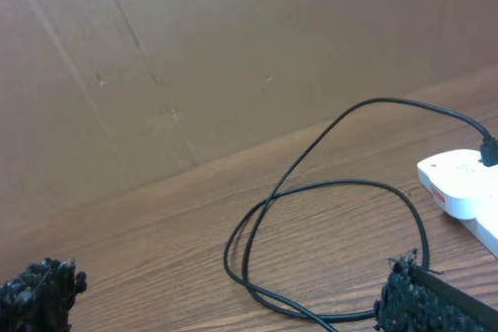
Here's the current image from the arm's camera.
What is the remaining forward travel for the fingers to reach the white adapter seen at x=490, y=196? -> roughly 150 mm
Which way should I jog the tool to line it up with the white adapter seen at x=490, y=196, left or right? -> right
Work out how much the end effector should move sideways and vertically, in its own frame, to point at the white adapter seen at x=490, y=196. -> right: 205 mm, down: 63 mm
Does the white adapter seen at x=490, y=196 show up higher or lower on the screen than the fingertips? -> higher
